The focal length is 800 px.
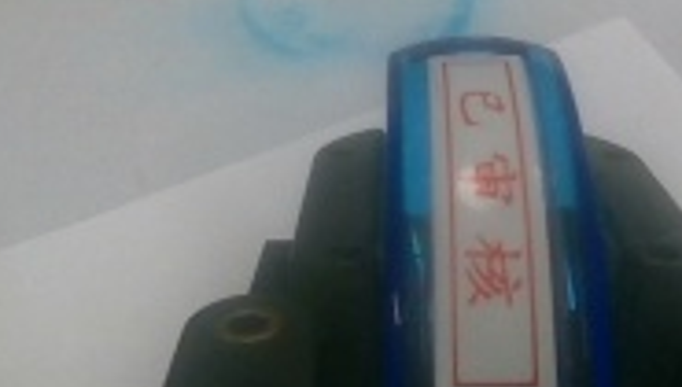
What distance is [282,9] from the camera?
0.162 meters

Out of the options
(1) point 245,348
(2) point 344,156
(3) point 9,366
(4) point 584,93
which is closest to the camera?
(1) point 245,348

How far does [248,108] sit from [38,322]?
0.051 meters

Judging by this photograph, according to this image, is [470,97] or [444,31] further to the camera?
[444,31]

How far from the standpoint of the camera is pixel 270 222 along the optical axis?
0.136m

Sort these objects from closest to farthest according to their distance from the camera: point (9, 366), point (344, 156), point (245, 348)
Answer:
point (245, 348) < point (344, 156) < point (9, 366)

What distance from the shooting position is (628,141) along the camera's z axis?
0.141 meters

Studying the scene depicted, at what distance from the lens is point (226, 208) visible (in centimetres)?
13.8

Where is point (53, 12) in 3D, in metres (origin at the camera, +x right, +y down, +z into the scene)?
(-0.057, -0.036, 0.164)

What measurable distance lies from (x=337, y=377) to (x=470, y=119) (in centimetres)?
3.1

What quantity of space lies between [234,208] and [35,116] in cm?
4.3

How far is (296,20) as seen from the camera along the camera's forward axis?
16.0cm

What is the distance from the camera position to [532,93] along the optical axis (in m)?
0.088

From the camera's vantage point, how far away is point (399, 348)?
7.9 centimetres

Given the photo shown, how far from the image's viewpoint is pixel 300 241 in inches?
3.25

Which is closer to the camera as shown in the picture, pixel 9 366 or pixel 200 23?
pixel 9 366

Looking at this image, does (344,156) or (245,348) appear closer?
(245,348)

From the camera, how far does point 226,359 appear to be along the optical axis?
68 millimetres

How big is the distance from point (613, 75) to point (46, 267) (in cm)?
10.7

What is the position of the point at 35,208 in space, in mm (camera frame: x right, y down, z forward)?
(-51, 2, 140)

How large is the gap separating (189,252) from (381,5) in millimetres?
64

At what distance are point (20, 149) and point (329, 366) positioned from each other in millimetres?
92

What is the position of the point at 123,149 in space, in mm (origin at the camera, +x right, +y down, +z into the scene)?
(-38, -8, 146)
